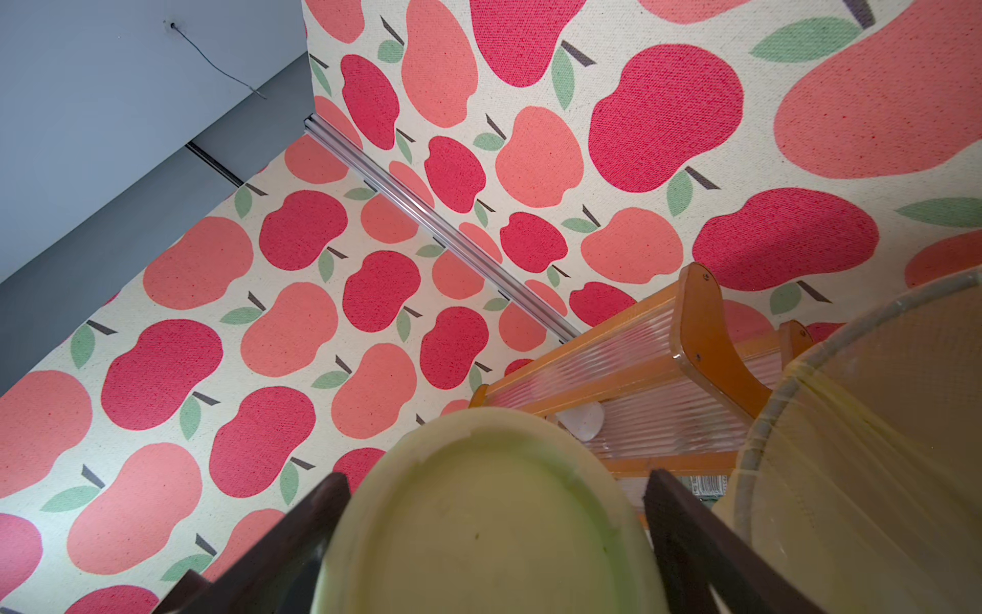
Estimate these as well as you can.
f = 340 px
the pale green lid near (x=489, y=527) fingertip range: 0.012 m
